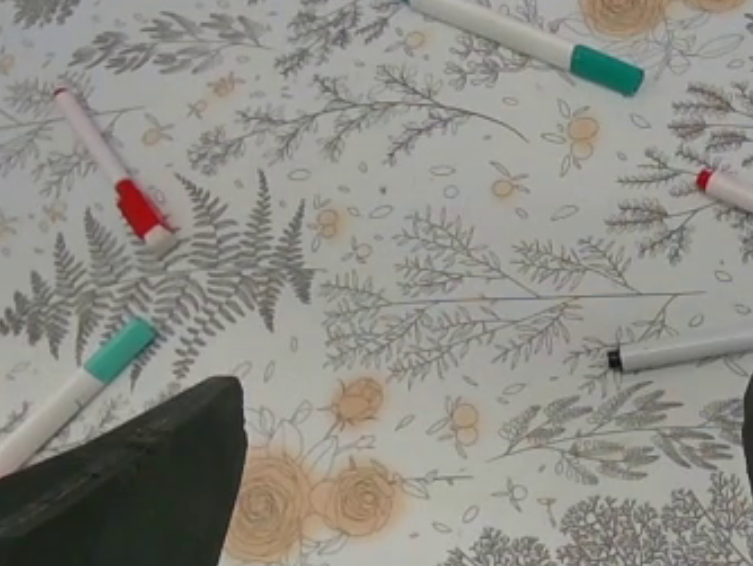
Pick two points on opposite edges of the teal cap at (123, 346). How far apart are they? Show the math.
Actual span: about 3.1 cm
Opposite edges: (95, 376), (147, 323)
Span in the image = sqrt((147 - 95)^2 + (376 - 323)^2) = 74 px
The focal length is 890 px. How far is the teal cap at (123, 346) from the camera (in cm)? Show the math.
Depth = focal length * actual span / span in the image = 890 * 3.1 / 74 = 37.3 cm
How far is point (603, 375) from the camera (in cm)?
34.1
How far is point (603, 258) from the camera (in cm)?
35.6
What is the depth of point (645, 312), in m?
0.345
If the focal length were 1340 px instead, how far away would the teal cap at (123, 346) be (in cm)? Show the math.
Depth = focal length * actual span / span in the image = 1340 * 3.1 / 74 = 56.1 cm
